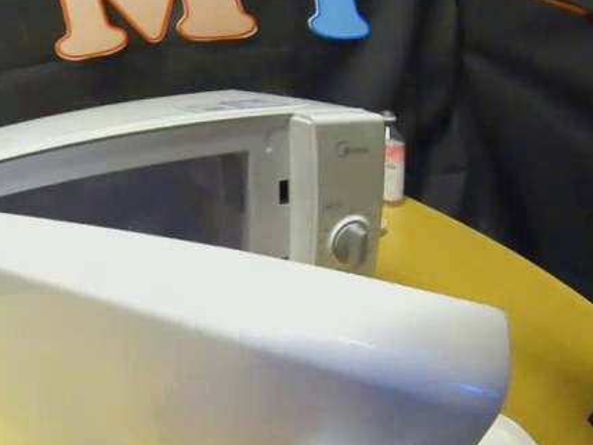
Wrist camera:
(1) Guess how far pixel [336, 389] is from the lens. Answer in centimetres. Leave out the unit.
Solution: 9.6
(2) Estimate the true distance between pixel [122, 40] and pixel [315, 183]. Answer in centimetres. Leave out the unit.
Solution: 48.9
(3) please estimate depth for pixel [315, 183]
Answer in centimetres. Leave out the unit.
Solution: 33.2
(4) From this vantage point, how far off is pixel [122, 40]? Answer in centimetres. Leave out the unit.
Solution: 62.1
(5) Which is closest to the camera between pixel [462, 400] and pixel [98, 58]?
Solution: pixel [462, 400]
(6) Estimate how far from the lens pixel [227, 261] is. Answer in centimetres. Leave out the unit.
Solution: 12.2
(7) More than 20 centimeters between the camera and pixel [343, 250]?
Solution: yes
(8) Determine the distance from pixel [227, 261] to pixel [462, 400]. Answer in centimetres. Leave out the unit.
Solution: 7.4
